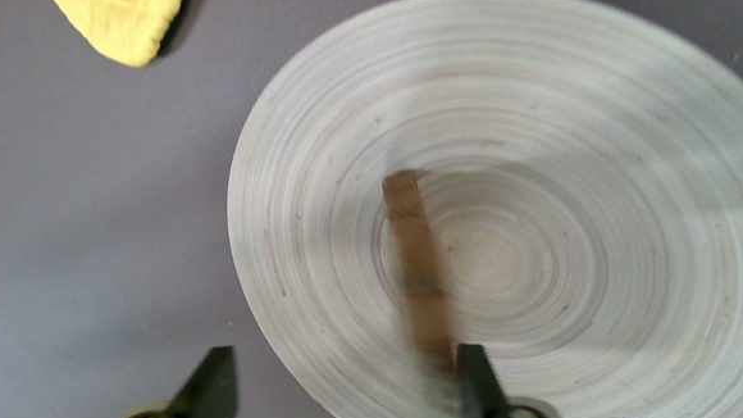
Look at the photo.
> How far ahead of the fingertips, in the direction they point, is the toast at (x=415, y=251)?
[A] 5.3 centimeters
[B] 3.1 centimeters
[C] 8.8 centimeters
A
> is the toast at (x=415, y=251) more right than the gripper fingers
[A] No
[B] Yes
B
> Which vertical adjustment, up or down in the camera picture, aims the jaws straight at the toast at (x=415, y=251)?
[A] down
[B] up
B
